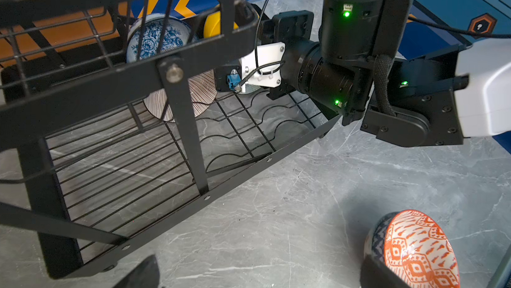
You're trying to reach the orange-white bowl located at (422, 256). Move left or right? right
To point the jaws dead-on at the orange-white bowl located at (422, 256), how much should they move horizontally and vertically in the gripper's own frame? 23.2 cm right and 17.5 cm down
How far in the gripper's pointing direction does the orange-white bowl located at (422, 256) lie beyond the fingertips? 13.6 cm
